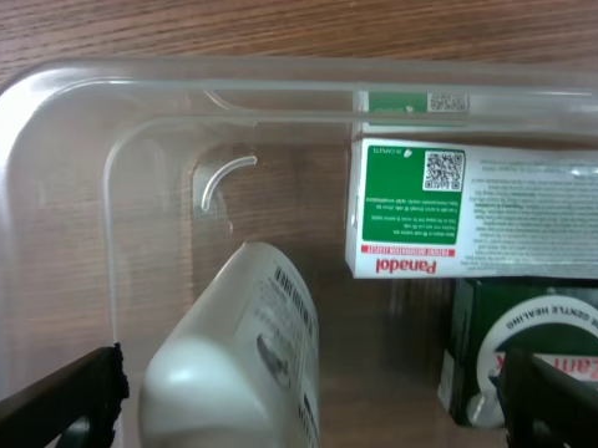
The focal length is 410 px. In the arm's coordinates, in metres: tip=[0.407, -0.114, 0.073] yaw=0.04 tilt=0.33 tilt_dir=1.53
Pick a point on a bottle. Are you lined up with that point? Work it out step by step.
Bottle: pixel (231, 378)
Going straight down, the gripper lands at: (306, 276)
Error right in the image: about -0.016 m
Error up in the image: about 0.004 m
Image right, in the arm's axes = (cos(yaw), sin(yaw)) = (cos(0.04), sin(0.04)) = (0.999, 0.040)
Image up, in the arm's axes = (-sin(yaw), cos(yaw)) = (-0.040, 0.999)
Move = error right * image right + error up * image up = -0.016 * (0.999, 0.040) + 0.004 * (-0.040, 0.999) = (-0.016, 0.003) m
Target = tip + move = (0.407, -0.114) + (-0.016, 0.003) = (0.391, -0.111) m
Length of the move = sqrt((-0.016)^2 + 0.003^2) = 0.016 m
Lined up (within 0.02 m)? 0.016 < 0.02, so yes
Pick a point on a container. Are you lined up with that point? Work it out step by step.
Container: pixel (158, 161)
Going straight down, the gripper lands at: (306, 276)
Error right in the image: about -0.062 m
Error up in the image: about 0.050 m
Image right, in the arm's axes = (cos(yaw), sin(yaw)) = (cos(0.04), sin(0.04)) = (0.999, 0.040)
Image up, in the arm's axes = (-sin(yaw), cos(yaw)) = (-0.040, 0.999)
Move = error right * image right + error up * image up = -0.062 * (0.999, 0.040) + 0.050 * (-0.040, 0.999) = (-0.064, 0.047) m
Target = tip + move = (0.407, -0.114) + (-0.064, 0.047) = (0.343, -0.067) m
Length of the move = sqrt((-0.064)^2 + 0.047^2) = 0.079 m
Lined up (within 0.02 m)? 0.079 >= 0.02, so no
